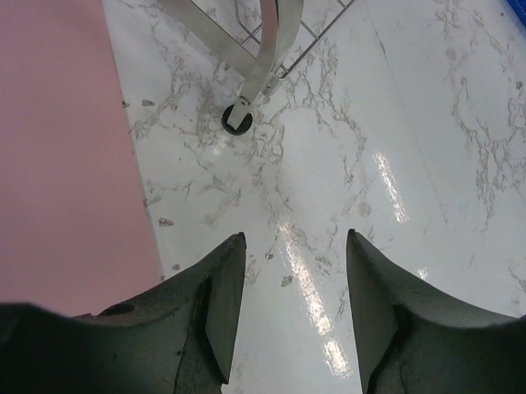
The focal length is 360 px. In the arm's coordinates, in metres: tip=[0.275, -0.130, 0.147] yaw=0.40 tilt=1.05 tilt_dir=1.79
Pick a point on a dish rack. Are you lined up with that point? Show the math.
Dish rack: pixel (268, 41)
Spot straight below the gripper: (242, 245)
Error right in the picture ≈ -0.011 m (measured in the arm's xy plane; from this camera angle, the point appears right of the landing spot)
Error up in the picture ≈ 0.088 m
Picture right, in the arm's axes = (cos(yaw), sin(yaw)) = (cos(0.40), sin(0.40)) = (0.921, 0.389)
Picture up, in the arm's axes = (-sin(yaw), cos(yaw)) = (-0.389, 0.921)
Move = error right * picture right + error up * picture up = -0.011 * (0.921, 0.389) + 0.088 * (-0.389, 0.921) = (-0.044, 0.077) m
Target = tip + move = (0.275, -0.130) + (-0.044, 0.077) = (0.231, -0.053) m
Length of the move = sqrt((-0.044)^2 + 0.077^2) = 0.089 m
Lined up (within 0.02 m)? 0.089 >= 0.02, so no
